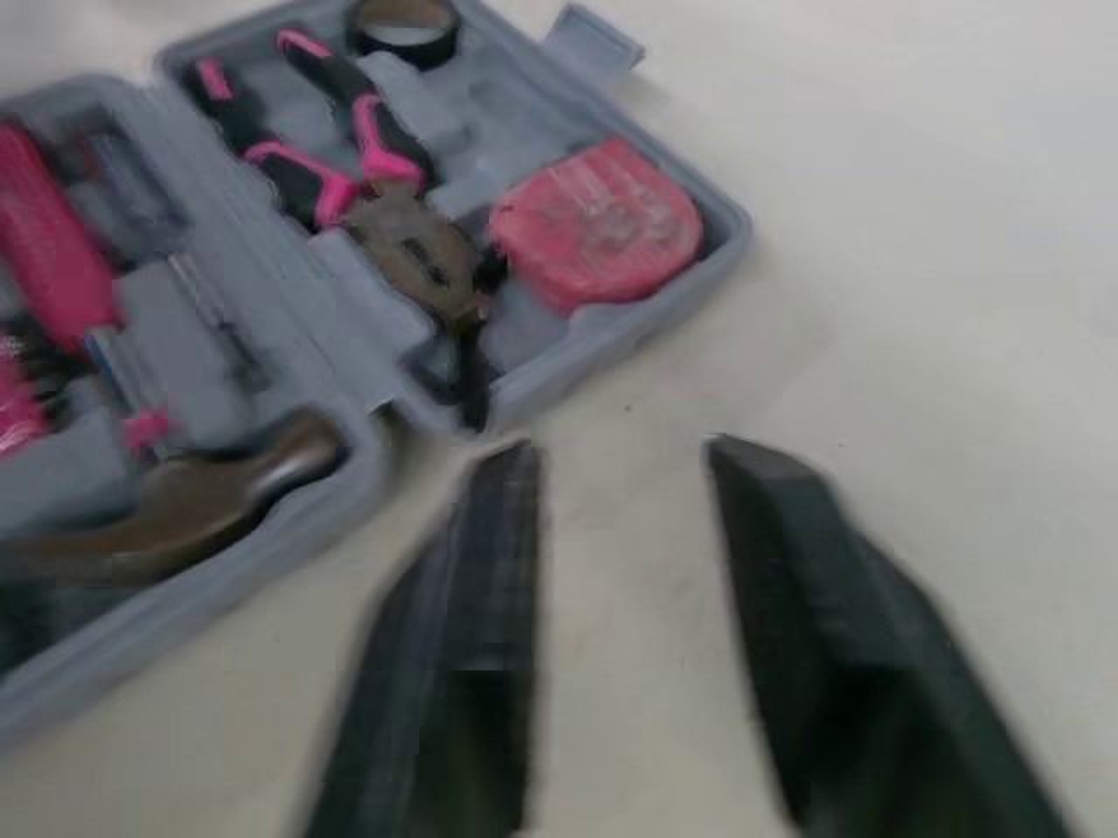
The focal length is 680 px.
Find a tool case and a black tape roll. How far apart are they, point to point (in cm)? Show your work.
Tool case: at (514, 105), depth ~ 24.2 cm
Black tape roll: at (416, 30), depth ~ 25.6 cm
Difference across the image ~ 5.2 cm
Depth difference = 25.6 - 24.2 = 1.4 cm
Total distance = sqrt(difference across the image**2 + depth difference**2) = sqrt(5.2**2 + 1.4**2) = 5.4 cm
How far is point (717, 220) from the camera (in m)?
0.211
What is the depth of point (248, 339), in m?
0.187
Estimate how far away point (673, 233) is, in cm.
20.5
